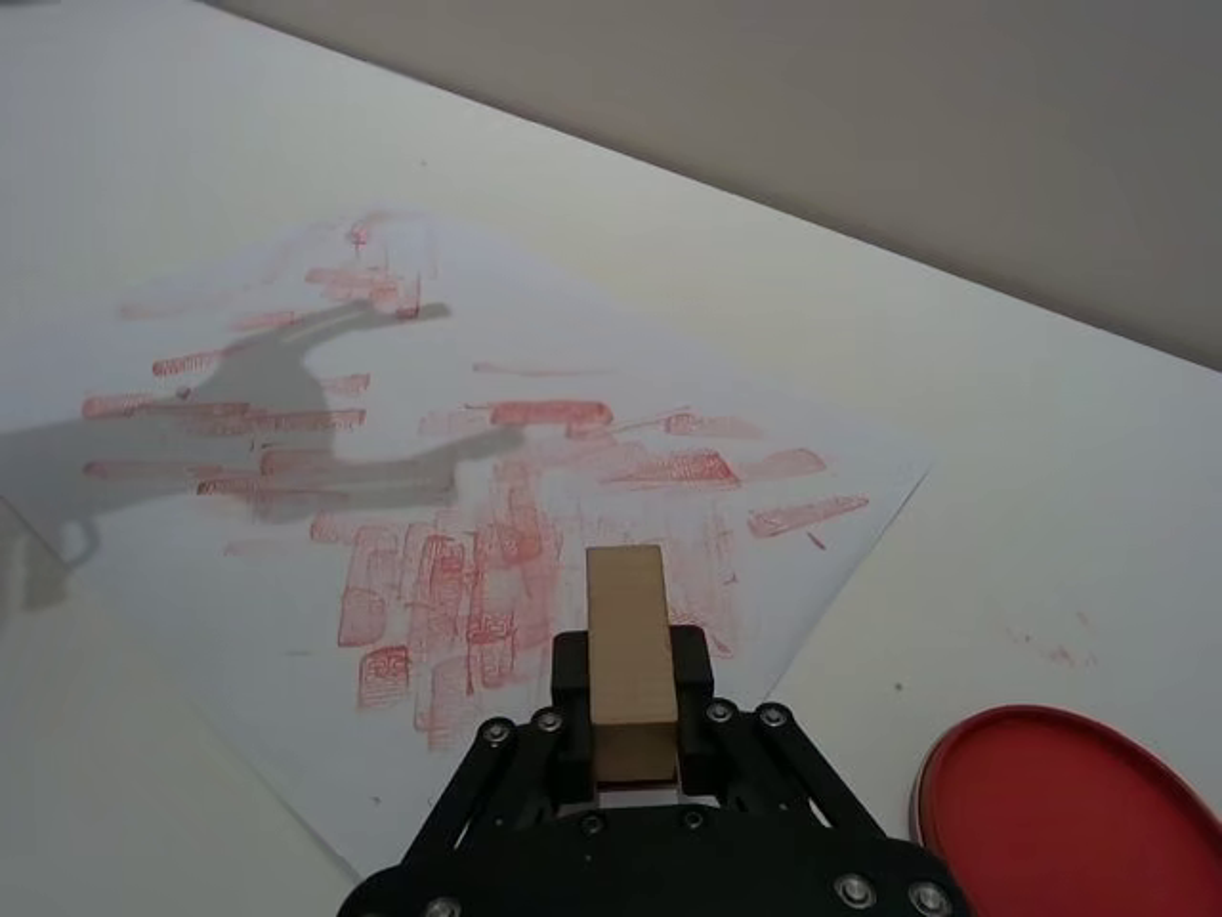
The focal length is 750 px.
Operator: What width must the gripper clear to close on the stamp near [631, 639]? Tell me briefly.
Robot: The stamp near [631, 639]: about 17 millimeters.
Operator: Where along the depth axis is the stamp near [631, 639], counting from the camera? Tell me briefly.
Robot: Roughly 156 millimeters from the viewpoint.
Operator: Camera distance of the paper near [573, 354]? Tell me briefly.
Robot: Around 282 millimeters.
Operator: Need to know how long the stamp near [631, 639] is before moving on. Tell me briefly.
Robot: Maybe 49 millimeters.
